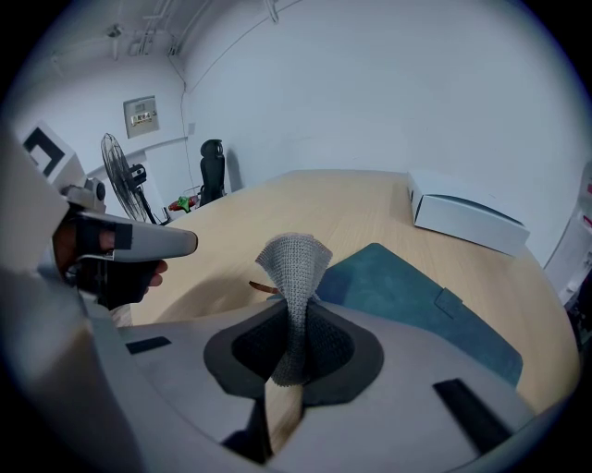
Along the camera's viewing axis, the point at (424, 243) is 173 millimetres out.
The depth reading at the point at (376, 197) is 352 millimetres.
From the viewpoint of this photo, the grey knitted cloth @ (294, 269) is 99 millimetres away.
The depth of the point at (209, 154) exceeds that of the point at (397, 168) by 450 millimetres.
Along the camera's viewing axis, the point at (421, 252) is 160 millimetres out.
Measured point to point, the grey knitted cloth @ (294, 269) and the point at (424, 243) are 213 millimetres apart.
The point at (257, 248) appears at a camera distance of 225 millimetres.
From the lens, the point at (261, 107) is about 911 millimetres away.
